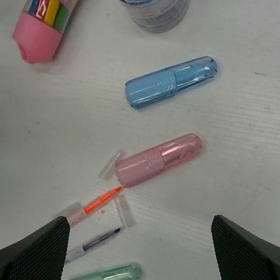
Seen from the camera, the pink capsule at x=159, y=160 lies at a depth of 27 cm.
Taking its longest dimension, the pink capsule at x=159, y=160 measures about 8 cm.
